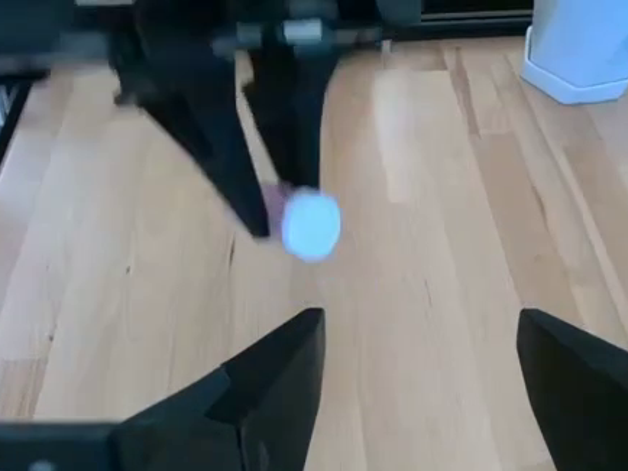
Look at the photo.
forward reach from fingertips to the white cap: 8.5 cm
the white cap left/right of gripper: Left
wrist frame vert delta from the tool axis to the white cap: Up 0.3 cm
